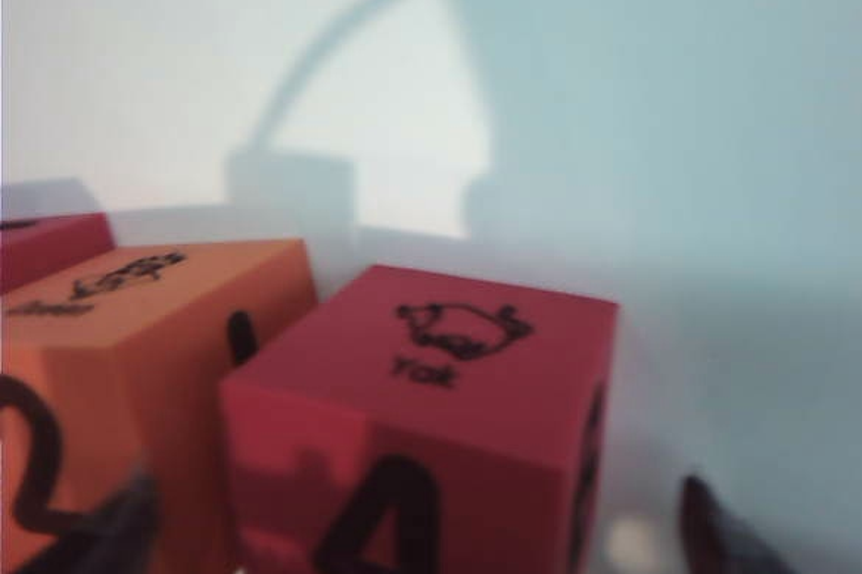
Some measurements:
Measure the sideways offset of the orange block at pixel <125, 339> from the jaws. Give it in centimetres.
Roughly 4.5 centimetres left for the orange block at pixel <125, 339>.

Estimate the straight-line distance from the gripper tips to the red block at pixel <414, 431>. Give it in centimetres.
I estimate 1.4 centimetres.

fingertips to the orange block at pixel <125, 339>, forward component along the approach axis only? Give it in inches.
Something like 0.6 inches.

